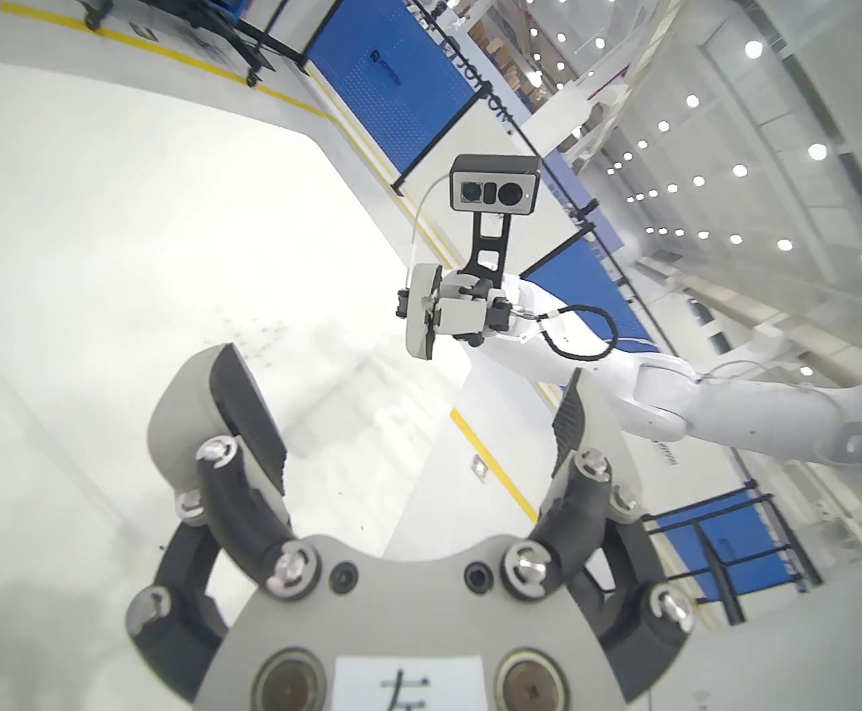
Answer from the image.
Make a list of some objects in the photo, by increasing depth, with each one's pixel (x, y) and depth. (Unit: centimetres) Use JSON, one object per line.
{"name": "blue partition panel", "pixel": [400, 85], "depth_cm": 261.7}
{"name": "blue partition panel", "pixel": [741, 532], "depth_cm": 263.0}
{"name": "blue partition panel", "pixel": [576, 275], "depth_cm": 277.9}

